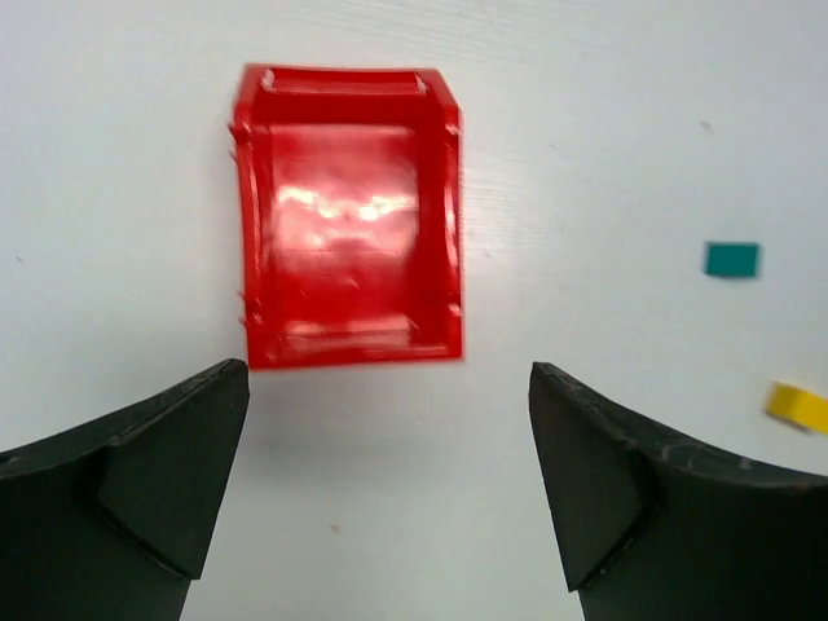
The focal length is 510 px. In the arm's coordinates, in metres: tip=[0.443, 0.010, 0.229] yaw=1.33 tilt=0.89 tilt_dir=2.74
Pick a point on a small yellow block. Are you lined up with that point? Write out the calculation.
Small yellow block: at (792, 404)
Where the gripper would land, going straight down: (348, 342)
Gap right in the image ~ 0.349 m
Gap up in the image ~ -0.054 m
Image right, in the arm's axes = (cos(yaw), sin(yaw)) = (cos(1.33), sin(1.33)) = (0.238, 0.971)
Image up, in the arm's axes = (-sin(yaw), cos(yaw)) = (-0.971, 0.238)
Move = gap right * image right + gap up * image up = 0.349 * (0.238, 0.971) + (-0.054) * (-0.971, 0.238) = (0.135, 0.326) m
Goal = tip + move = (0.443, 0.010) + (0.135, 0.326) = (0.578, 0.336) m
Length of the move = sqrt(0.135**2 + 0.326**2) = 0.353 m
Lined up (within 0.02 m)? 0.353 >= 0.02, so no
